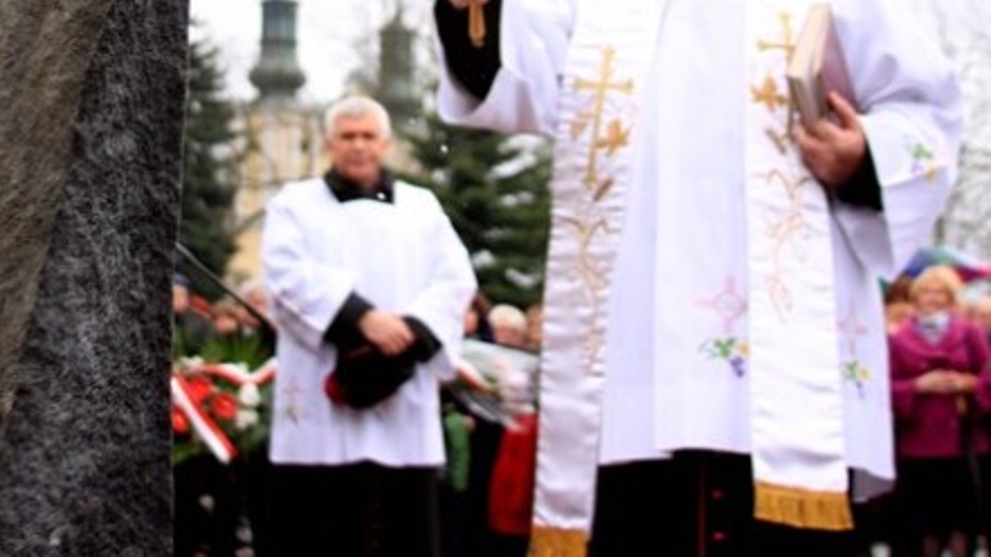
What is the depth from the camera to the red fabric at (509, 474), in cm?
671.3
